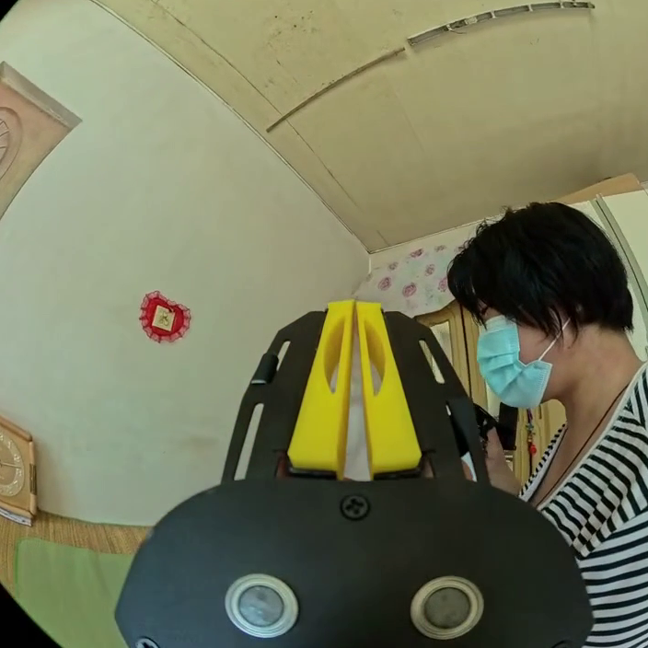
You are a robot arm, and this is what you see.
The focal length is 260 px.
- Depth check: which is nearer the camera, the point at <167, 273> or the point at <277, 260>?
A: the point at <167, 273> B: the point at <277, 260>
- A
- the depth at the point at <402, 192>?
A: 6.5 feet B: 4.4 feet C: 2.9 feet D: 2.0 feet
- A
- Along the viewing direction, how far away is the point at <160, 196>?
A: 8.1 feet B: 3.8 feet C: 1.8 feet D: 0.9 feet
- B
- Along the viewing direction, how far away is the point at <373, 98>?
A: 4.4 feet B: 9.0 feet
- A
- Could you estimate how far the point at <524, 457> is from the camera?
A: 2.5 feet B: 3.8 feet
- B
